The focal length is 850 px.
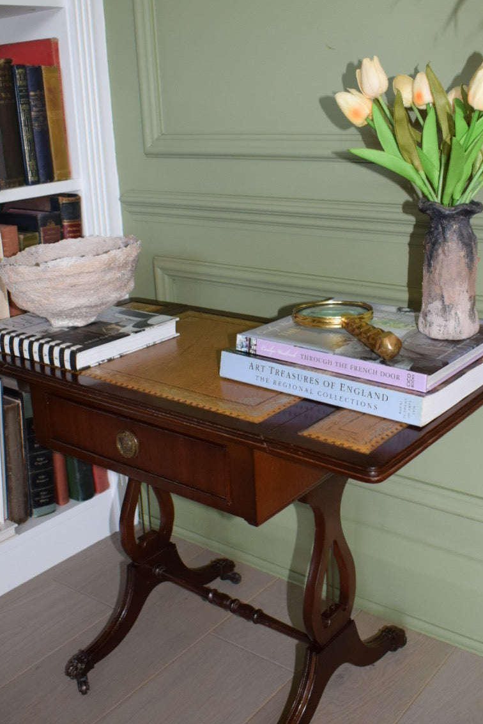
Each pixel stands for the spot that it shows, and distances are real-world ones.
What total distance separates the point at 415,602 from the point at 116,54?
4.88ft

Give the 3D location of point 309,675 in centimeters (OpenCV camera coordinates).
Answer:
(13, 59, 162)

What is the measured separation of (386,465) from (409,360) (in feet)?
0.74

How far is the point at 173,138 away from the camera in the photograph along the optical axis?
2.02 metres

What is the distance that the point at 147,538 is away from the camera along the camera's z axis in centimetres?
196

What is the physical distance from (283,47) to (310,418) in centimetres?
87

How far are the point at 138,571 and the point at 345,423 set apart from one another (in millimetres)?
851

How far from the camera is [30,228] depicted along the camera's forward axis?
2.08m

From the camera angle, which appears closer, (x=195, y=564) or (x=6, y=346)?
(x=6, y=346)

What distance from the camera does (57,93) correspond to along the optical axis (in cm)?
207

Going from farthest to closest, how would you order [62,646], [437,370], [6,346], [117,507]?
[117,507]
[62,646]
[6,346]
[437,370]

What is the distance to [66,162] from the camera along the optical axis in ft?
6.99

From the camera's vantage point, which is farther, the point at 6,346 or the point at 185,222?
the point at 185,222

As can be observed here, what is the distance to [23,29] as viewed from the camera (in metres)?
2.14

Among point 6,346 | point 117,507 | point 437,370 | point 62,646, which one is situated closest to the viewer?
point 437,370

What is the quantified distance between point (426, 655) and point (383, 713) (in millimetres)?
206

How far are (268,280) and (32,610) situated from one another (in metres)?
1.00

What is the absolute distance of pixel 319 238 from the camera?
1840mm

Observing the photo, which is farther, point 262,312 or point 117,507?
point 117,507

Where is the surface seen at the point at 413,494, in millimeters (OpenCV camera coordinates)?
(381, 292, 1875)

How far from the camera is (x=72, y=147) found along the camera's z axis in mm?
2130

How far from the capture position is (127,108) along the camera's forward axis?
2.10 meters

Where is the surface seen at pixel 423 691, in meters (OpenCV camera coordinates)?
(0.37, 0.67, 1.75)
